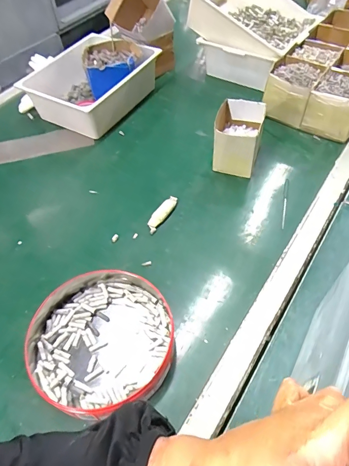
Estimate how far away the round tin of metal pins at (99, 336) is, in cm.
62.7
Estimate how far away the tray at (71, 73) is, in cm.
107.4
